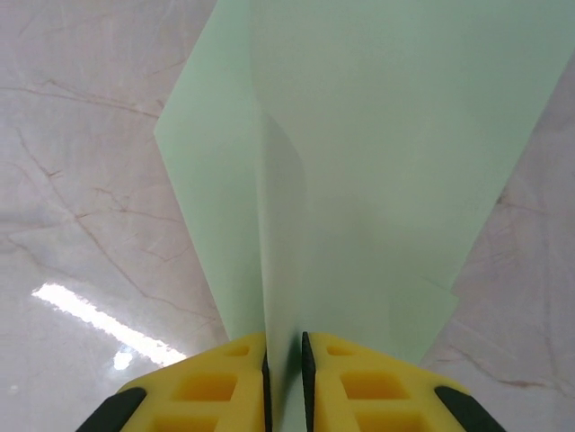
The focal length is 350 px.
1. distance camera the spot at pixel [259, 40]
[centimeters] Just the number.
9.9
2. depth from camera for the spot at pixel [179, 103]
[centimeters] Just the number.
10.1
3. I'd like the distance from the camera to the spot at pixel [292, 40]. [centimeters] Just the number.
9.9
4. By how much does the camera's distance to the spot at pixel [509, 171] exceed its distance to the spot at pixel [455, 416]? [centimeters] Just the number.
4.4
